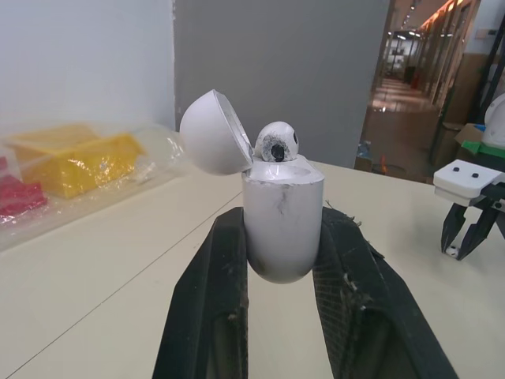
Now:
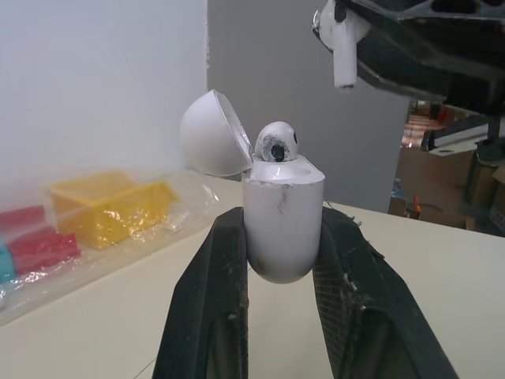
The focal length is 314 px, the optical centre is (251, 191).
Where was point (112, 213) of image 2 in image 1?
[77, 162]
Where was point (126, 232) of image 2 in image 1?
[92, 181]
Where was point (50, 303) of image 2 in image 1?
[20, 244]
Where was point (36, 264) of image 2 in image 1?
[2, 208]
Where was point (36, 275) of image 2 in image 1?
[4, 217]
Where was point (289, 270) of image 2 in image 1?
on the gripper
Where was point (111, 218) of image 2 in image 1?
[76, 166]
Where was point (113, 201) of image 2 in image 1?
[77, 151]
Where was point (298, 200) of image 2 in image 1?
moved
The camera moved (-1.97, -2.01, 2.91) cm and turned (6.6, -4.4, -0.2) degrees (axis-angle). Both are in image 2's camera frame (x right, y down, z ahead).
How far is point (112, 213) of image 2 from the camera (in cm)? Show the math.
Same point in image 1: (77, 162)
Lens distortion: small
Corrected for the turn = (77, 162) rotated by (-6.6, 4.4, 0.2) degrees = (108, 198)
Parallax in y = 198 - 213 = -15 px
Pixels from centre = 198 - 191 = 7 px
Depth = (focal length × move down - pixels from centre × move ahead) / parallax = (314 × (-2.01) - 7 × 2.91) / (-15) = (-631.14 - 20.37) / (-15) = -651.51 / (-15) = 43.4 cm
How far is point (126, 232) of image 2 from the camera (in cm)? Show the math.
Same point in image 1: (92, 181)
Lens distortion: small
Corrected for the turn = (92, 181) rotated by (-6.6, 4.4, 0.2) degrees = (121, 216)
Parallax in y = 216 - 232 = -16 px
Pixels from centre = 216 - 191 = 25 px
Depth = (focal length × move down - pixels from centre × move ahead) / parallax = (314 × (-2.01) - 25 × 2.91) / (-16) = (-631.14 - 72.75) / (-16) = -703.89 / (-16) = 44.0 cm
